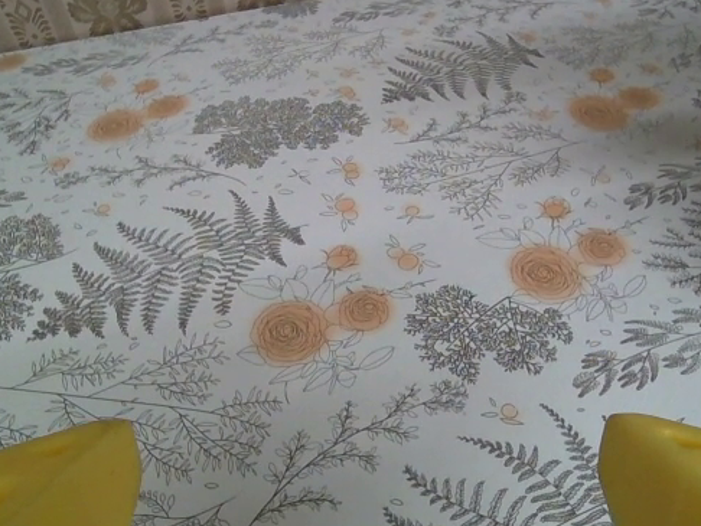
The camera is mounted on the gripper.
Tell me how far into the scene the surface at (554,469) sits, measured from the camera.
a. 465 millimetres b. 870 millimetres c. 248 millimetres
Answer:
c. 248 millimetres
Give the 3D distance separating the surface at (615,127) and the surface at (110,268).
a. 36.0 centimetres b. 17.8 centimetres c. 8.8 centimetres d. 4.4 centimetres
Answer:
a. 36.0 centimetres
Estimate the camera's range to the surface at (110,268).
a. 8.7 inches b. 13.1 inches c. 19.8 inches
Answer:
b. 13.1 inches
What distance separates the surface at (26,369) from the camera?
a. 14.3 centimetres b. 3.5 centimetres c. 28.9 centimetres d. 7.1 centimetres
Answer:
c. 28.9 centimetres
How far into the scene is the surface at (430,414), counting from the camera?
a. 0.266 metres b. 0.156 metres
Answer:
a. 0.266 metres
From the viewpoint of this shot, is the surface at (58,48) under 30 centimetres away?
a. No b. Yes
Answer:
a. No
